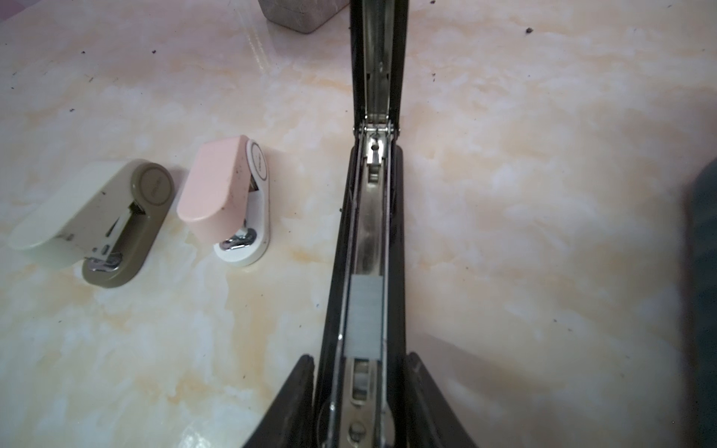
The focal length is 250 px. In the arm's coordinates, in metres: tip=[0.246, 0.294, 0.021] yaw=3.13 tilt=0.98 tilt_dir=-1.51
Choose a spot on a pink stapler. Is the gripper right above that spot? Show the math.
Pink stapler: at (225, 193)
Where the gripper would land: (353, 367)
Gap right in the picture ≈ -0.053 m
Gap up in the picture ≈ 0.062 m
Picture right, in the arm's axes = (cos(yaw), sin(yaw)) = (cos(3.13), sin(3.13)) = (-1.000, 0.012)
Picture up, in the arm's axes = (-sin(yaw), cos(yaw)) = (-0.012, -1.000)
Move = gap right × picture right + gap up × picture up = -0.053 × (-1.000, 0.012) + 0.062 × (-0.012, -1.000) = (0.052, -0.063) m
Target = tip + move = (0.246, 0.294) + (0.052, -0.063) = (0.298, 0.231) m
Distance to move = √(0.052² + (-0.063)²) = 0.082 m
Lined up (within 0.02 m)? 0.082 ≥ 0.02, so no
